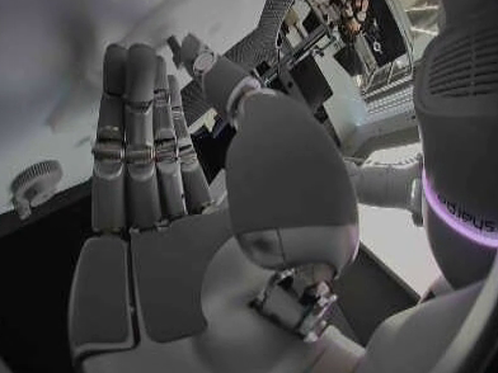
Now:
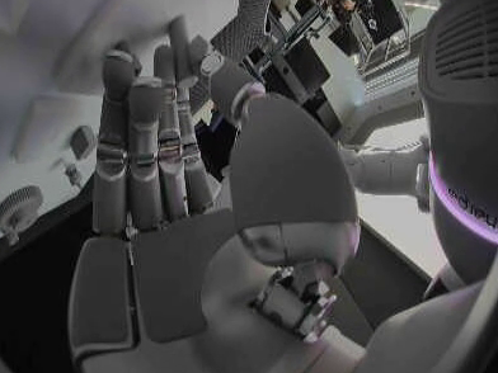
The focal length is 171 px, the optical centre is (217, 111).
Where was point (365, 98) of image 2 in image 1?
[366, 119]
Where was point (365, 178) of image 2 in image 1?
[363, 188]
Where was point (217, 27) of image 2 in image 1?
[236, 39]
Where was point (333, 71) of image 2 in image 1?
[336, 90]
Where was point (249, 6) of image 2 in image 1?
[266, 22]
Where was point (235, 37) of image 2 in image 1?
[250, 48]
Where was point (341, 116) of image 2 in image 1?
[341, 134]
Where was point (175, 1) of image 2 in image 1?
[216, 13]
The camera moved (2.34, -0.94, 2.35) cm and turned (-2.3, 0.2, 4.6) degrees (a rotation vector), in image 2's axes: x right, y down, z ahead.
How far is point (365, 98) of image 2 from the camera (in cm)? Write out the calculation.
Same point in image 1: (366, 119)
Lens distortion: too large to triangulate
Depth by eye ≈ 283.8 cm
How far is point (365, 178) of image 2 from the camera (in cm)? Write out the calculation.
Same point in image 1: (363, 188)
Lens distortion: too large to triangulate
Depth by eye ≈ 31.5 cm
